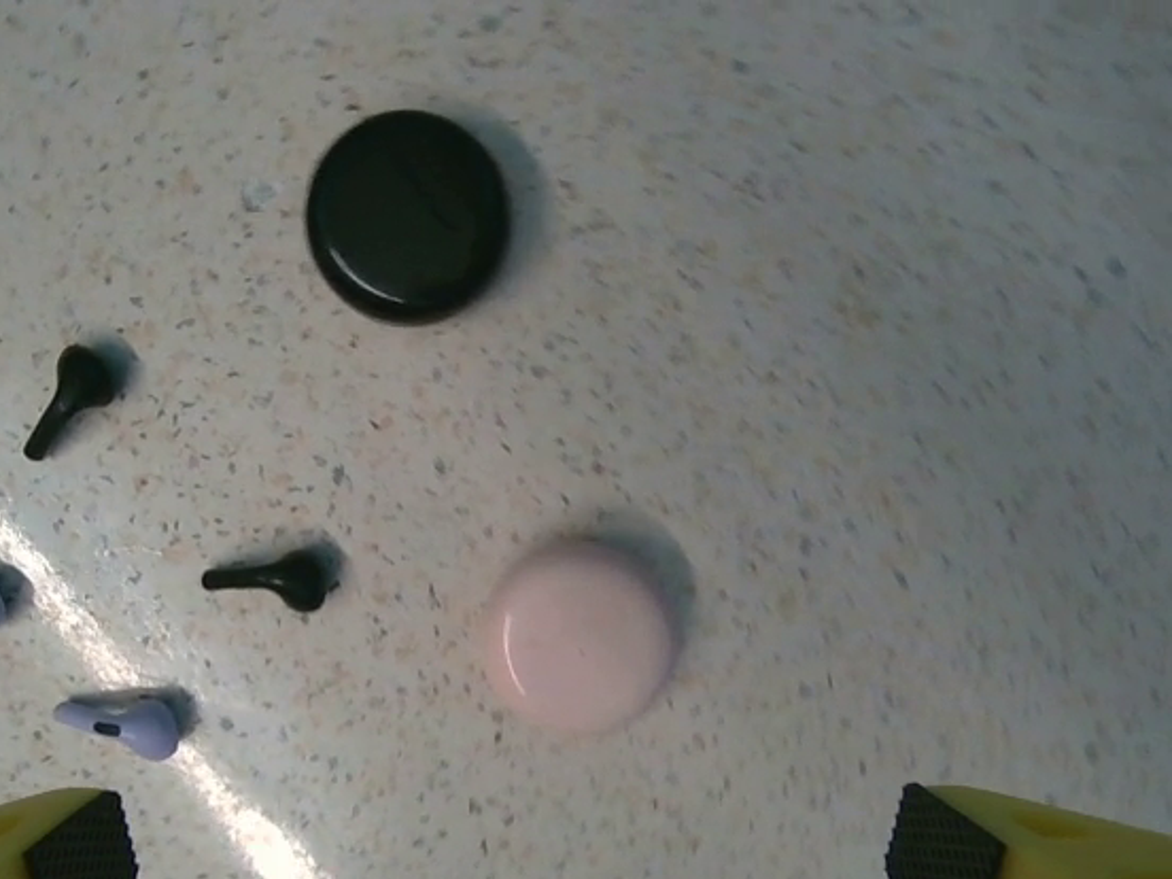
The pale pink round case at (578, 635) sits 20 centimetres from the camera.
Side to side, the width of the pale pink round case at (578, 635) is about 5 centimetres.
